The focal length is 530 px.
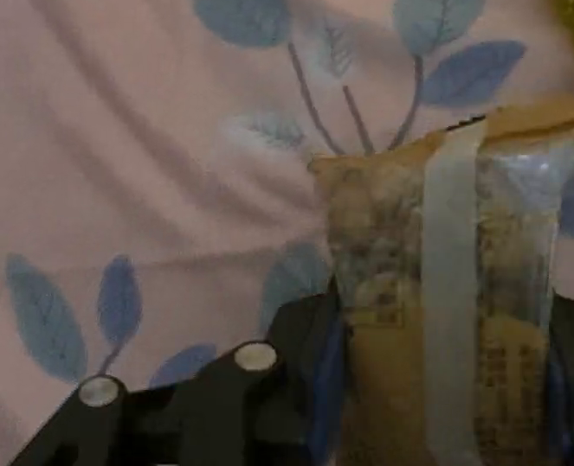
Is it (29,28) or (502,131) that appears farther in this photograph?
(29,28)

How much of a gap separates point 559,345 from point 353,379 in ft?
0.123

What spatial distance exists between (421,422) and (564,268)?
67 mm

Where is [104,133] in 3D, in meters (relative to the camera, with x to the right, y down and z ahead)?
(-0.061, -0.029, 0.165)

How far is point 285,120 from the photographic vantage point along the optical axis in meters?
0.151

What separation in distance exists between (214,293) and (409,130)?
7.2cm

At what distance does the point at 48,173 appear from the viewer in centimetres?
16.9

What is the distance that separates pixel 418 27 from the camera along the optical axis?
14.5cm

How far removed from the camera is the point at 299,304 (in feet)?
0.331

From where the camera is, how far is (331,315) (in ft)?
0.315

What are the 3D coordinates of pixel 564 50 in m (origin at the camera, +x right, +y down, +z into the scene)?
(0.080, -0.052, 0.133)

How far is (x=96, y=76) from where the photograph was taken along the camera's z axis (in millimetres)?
170

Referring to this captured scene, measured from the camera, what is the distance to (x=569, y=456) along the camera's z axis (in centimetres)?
6.3

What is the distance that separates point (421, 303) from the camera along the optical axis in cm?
8.8

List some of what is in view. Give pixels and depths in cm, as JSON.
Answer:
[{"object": "brown snack bag", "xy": [448, 284], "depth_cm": 8.6}, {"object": "pink cloth", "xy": [93, 24], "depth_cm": 17.4}]

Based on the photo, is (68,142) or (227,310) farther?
(68,142)

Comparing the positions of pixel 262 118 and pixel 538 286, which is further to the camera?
pixel 262 118

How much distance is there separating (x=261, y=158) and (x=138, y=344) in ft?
0.219
